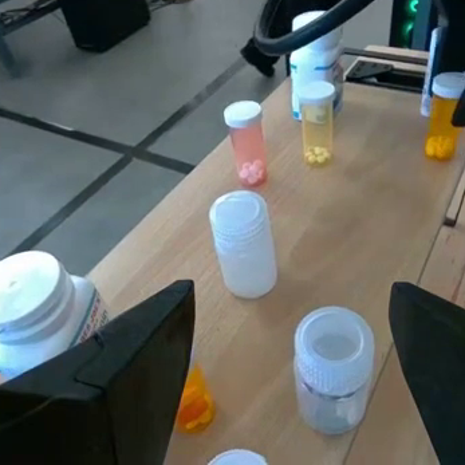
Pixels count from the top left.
Q1. In the image, going from the orange-pink medicine bottle at pixel <241, 114> to the seemingly orange bottle at pixel <194, 417>, is the direction up or down? Answer in JSON.
A1. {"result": "down"}

Q2. Say left or right: where is the seemingly orange bottle at pixel <194, 417> relative to the gripper in the picture? Answer in JSON.
A2. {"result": "left"}

Q3. Determine whether the orange-pink medicine bottle at pixel <241, 114> lies to the left or right of the gripper fingers in image coordinates. Answer in JSON.
A3. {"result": "left"}

